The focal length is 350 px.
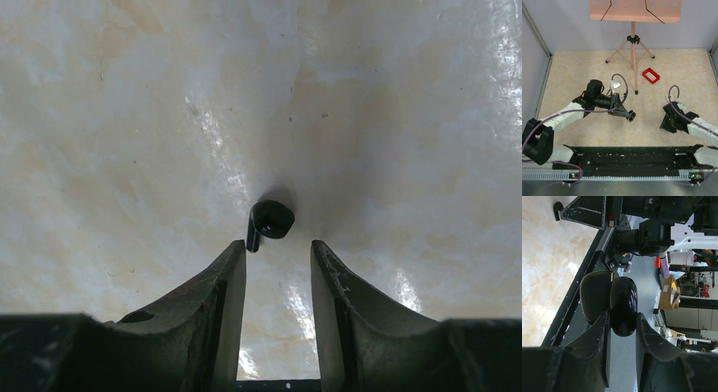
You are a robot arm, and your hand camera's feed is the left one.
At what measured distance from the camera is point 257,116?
0.442ft

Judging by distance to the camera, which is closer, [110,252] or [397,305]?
[397,305]

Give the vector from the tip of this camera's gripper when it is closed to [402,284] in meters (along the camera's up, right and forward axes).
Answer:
(-0.017, 0.054, 0.001)

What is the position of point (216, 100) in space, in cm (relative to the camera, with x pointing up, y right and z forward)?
(3.6, -1.7, 13.7)

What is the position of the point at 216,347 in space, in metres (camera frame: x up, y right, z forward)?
(-0.034, -0.010, 0.079)

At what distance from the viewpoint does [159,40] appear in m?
0.133

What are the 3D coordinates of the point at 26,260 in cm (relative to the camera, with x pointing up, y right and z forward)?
(-4.1, -14.6, 22.9)

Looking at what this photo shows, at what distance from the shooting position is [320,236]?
0.151 meters

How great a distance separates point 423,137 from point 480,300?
0.077m

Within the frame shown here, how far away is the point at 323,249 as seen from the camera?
0.127 m

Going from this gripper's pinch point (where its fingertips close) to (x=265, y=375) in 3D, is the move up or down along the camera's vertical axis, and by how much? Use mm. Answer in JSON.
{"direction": "down", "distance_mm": 86}

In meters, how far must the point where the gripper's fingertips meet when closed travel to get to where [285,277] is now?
0.027

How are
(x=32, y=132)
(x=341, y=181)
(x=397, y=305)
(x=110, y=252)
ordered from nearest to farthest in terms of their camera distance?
(x=397, y=305)
(x=341, y=181)
(x=32, y=132)
(x=110, y=252)

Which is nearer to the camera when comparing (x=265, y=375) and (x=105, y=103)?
(x=105, y=103)

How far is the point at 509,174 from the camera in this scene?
0.375ft

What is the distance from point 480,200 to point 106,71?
153 millimetres

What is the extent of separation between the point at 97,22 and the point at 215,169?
70 mm

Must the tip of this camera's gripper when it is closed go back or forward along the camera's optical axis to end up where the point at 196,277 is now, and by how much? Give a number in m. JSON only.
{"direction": "back", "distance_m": 0.046}

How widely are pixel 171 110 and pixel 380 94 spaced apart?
8.2 cm

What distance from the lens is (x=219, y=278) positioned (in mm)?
100

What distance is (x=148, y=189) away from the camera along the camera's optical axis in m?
0.170

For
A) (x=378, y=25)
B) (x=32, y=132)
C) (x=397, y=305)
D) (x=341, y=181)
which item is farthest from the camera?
(x=32, y=132)

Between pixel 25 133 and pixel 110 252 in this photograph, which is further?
pixel 110 252

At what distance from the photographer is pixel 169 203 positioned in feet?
0.555

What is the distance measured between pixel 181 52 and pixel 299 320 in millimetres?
135

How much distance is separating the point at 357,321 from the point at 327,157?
0.076 meters

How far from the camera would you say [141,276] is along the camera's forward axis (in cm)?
20.2
